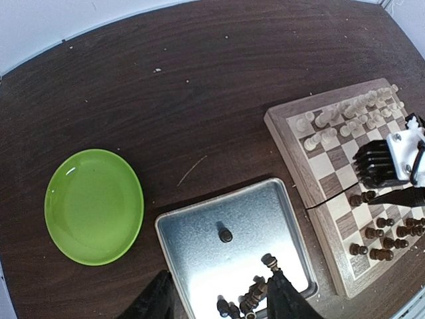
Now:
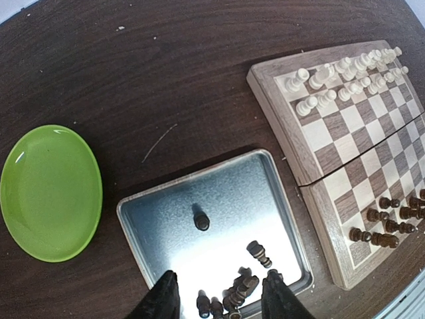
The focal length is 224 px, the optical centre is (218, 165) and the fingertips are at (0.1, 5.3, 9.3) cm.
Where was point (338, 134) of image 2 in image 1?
[339, 165]
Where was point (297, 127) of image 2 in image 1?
[304, 159]
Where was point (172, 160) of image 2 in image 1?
[203, 185]
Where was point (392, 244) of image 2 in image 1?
[387, 257]
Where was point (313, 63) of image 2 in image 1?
[319, 104]
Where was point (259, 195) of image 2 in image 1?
[273, 216]
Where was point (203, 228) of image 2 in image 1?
[227, 240]
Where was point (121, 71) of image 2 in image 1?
[160, 108]
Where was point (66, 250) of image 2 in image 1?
[105, 256]
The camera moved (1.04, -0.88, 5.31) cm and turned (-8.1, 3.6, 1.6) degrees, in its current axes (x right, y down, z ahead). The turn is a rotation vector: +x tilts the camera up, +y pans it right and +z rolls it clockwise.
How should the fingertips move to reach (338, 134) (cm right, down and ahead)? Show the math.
Match in image 1: (339, 165)
Lens distortion: too large to triangulate
Depth by eye ≈ 23.0 cm
Right of the camera ≈ 13.7 cm
Down from the camera ≈ -3.6 cm
Offset = (right, down, depth) − fingertips = (13.7, -3.6, 23.0) − (0.1, 5.3, 9.3) = (13.6, -8.9, 13.7) cm
If I closed now, would that point be between the fingertips? no
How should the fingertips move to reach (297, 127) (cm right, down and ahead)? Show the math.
Match in image 1: (304, 159)
Lens distortion: small
Corrected for the turn = (304, 159) rotated by (8.1, -3.6, -1.6) degrees = (289, 125)
Shift in x = 289 − 297 = -8 px, too small to triangulate
Depth by eye ≈ 22.5 cm
Right of the camera ≈ 8.3 cm
Down from the camera ≈ -4.1 cm
Offset = (right, down, depth) − fingertips = (8.3, -4.1, 22.5) − (0.1, 5.3, 9.3) = (8.2, -9.4, 13.2) cm
If I closed now, would that point be between the fingertips? no
